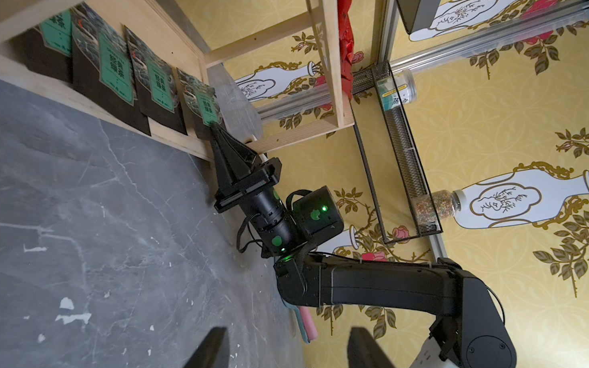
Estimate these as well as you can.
Which object has the greater depth, the point at (121, 291) or the point at (481, 254)? the point at (481, 254)
If you stretched a string from the point at (24, 257) straight to the point at (393, 185), how long would it be? 30.3 inches
Estimate the depth separation of the point at (511, 141) relative to the point at (379, 367). 26.8 inches
The point at (393, 185) — depth? 30.7 inches
Need the closer of the point at (357, 133) and the point at (24, 257) to the camera. the point at (24, 257)
